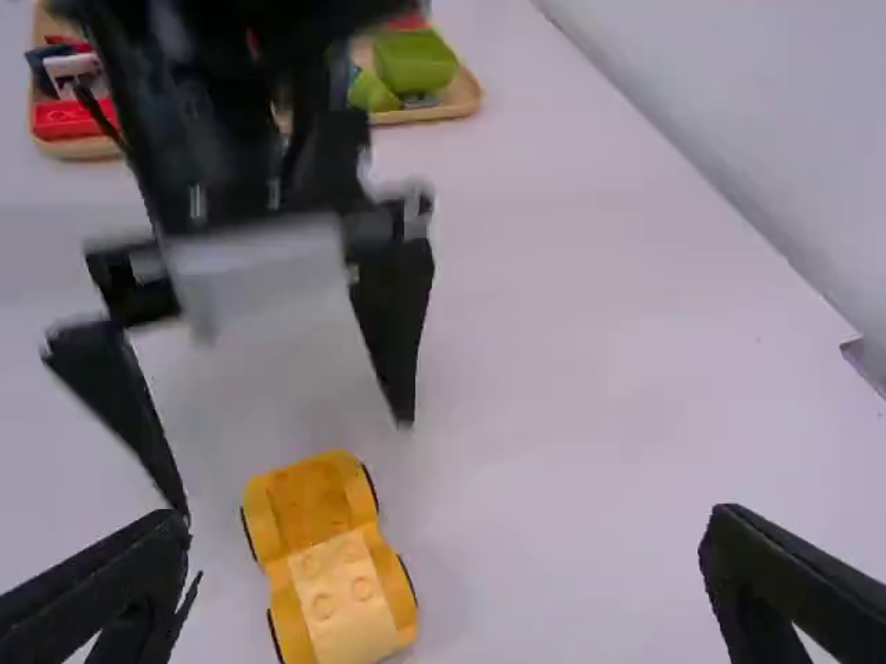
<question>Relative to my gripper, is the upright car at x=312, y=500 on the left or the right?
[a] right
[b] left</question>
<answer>[b]</answer>
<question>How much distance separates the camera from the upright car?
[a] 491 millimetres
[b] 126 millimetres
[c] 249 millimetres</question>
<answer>[c]</answer>
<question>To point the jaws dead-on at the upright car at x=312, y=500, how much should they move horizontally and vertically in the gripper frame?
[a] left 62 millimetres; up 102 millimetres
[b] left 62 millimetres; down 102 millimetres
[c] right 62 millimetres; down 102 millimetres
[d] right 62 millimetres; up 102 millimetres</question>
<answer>[b]</answer>
